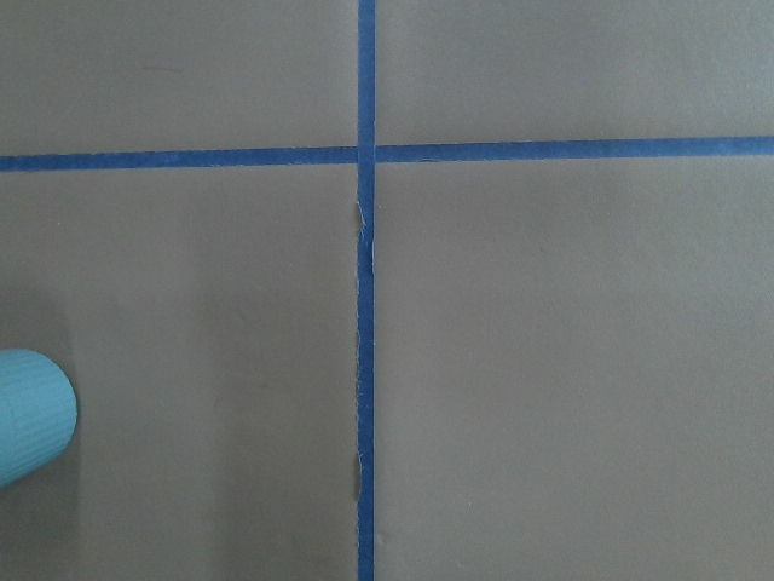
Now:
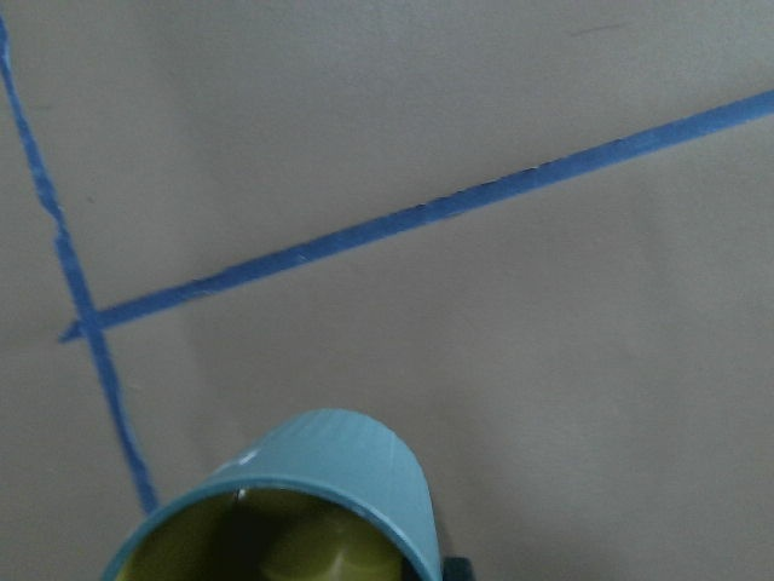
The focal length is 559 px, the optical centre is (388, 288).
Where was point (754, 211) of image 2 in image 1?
[229, 231]
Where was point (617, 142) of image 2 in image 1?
[152, 153]
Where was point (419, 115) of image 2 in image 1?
[29, 92]
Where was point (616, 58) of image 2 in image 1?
[167, 93]
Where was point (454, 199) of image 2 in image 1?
[35, 158]
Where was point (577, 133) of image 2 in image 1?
[128, 138]
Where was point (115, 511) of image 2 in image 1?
out of view
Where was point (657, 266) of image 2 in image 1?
[155, 250]
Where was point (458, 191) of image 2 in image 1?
[40, 154]
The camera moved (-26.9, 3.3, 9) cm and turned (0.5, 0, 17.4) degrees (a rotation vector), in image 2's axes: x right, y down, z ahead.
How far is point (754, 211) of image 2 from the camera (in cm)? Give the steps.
Match in image 1: (229, 231)
Lens distortion: small
With the camera's turn undone = (229, 231) rotated by (-0.5, 0, -17.4) degrees = (220, 286)
Shift in x = 220 - 754 = -534 px
Pixels from centre = 220 - 388 = -168 px
Depth = (focal length * move right - pixels from centre * move ahead) / shift = (559 * (-26.9) - (-168) * 9) / (-534) = (-15037.1 - (-1512)) / (-534) = -13525.1 / (-534) = 25.3 cm
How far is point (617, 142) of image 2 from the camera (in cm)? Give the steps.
Match in image 1: (152, 153)
Lens distortion: small
With the camera's turn undone = (152, 153) rotated by (-0.5, 0, -17.4) degrees = (124, 235)
Shift in x = 124 - 617 = -493 px
Pixels from centre = 124 - 388 = -264 px
Depth = (focal length * move right - pixels from centre * move ahead) / shift = (559 * (-26.9) - (-264) * 9) / (-493) = (-15037.1 - (-2376)) / (-493) = -12661.1 / (-493) = 25.7 cm
